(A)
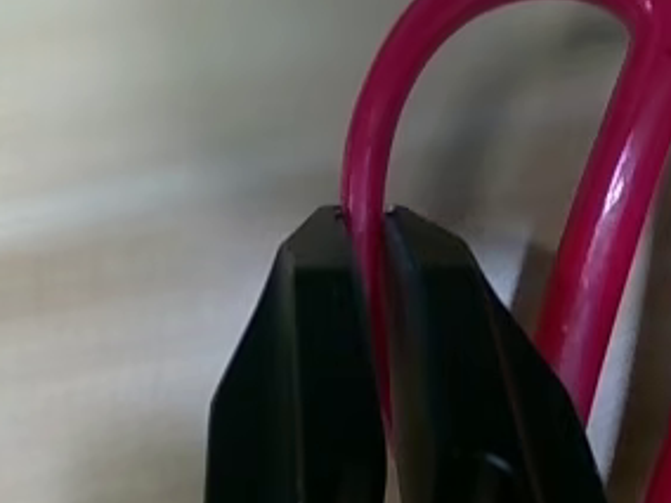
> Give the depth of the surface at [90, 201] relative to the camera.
162 millimeters
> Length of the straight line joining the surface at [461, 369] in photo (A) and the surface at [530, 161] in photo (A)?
76 millimeters
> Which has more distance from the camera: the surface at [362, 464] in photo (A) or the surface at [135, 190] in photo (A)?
The surface at [135, 190] in photo (A)
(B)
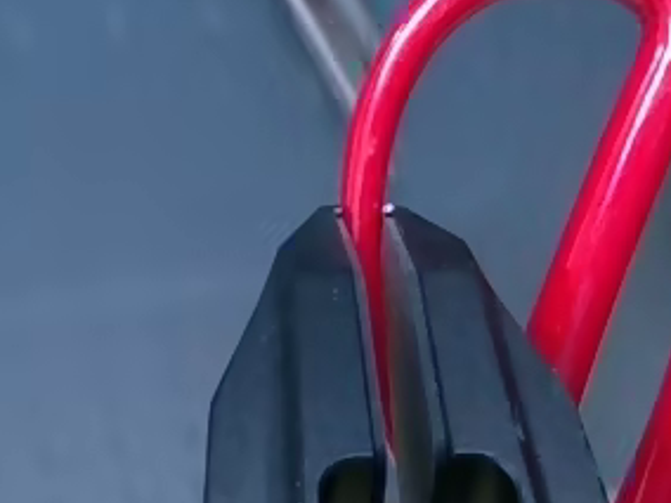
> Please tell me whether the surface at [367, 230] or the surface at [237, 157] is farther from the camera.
The surface at [237, 157]
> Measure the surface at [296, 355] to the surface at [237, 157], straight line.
155 millimeters
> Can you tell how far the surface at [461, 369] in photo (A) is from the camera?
97 millimeters
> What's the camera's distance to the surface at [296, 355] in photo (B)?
95 millimeters
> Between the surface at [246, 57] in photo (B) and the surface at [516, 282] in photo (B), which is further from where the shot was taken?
The surface at [516, 282] in photo (B)
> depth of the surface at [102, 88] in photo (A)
167 millimeters
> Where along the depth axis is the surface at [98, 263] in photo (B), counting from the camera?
254 millimeters
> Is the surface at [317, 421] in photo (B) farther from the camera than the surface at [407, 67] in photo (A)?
Nope
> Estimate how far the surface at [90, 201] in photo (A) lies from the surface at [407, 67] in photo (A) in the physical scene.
61 millimeters
